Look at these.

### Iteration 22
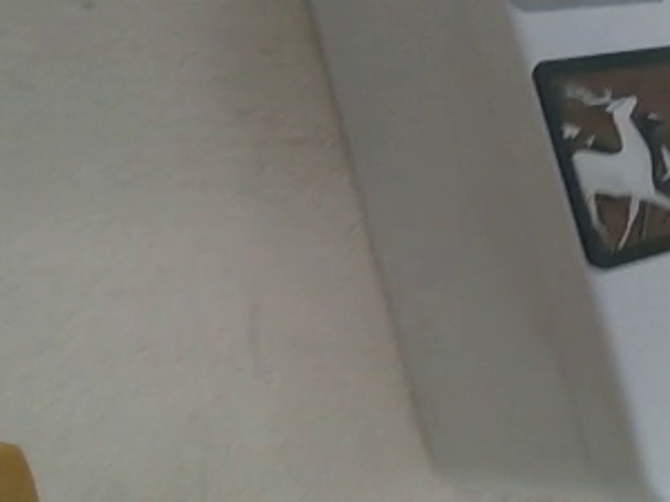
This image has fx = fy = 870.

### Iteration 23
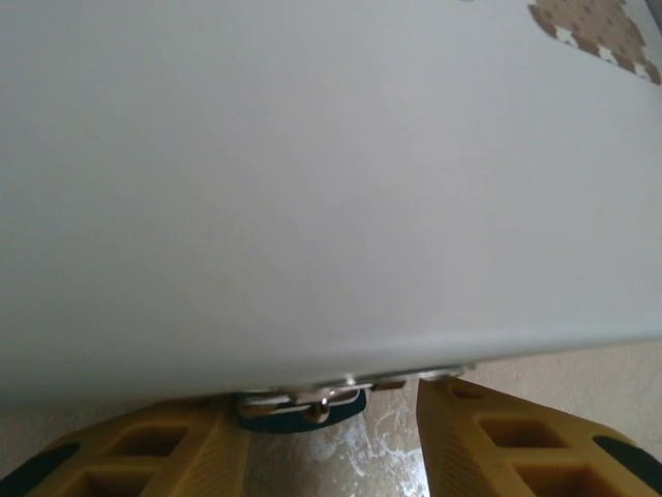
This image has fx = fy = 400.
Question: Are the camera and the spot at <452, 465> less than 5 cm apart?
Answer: No.

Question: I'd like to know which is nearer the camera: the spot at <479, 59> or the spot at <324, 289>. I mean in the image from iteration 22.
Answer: The spot at <479, 59>.

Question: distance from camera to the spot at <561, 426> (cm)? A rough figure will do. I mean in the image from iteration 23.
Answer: 7 cm.

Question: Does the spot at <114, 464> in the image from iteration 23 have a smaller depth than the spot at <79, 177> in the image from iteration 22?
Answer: Yes.

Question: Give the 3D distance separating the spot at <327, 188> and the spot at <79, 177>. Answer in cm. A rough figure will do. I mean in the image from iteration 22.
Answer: 6 cm.

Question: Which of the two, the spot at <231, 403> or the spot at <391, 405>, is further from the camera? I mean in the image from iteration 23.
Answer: The spot at <391, 405>.

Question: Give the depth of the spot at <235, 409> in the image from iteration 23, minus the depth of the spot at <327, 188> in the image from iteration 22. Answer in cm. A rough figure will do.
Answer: -15 cm.

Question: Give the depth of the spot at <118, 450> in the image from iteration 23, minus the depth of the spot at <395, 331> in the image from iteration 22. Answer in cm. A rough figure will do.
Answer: -16 cm.

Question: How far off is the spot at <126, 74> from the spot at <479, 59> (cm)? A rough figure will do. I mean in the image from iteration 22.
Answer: 9 cm.

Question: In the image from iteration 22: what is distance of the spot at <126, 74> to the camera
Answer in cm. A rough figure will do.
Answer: 21 cm.

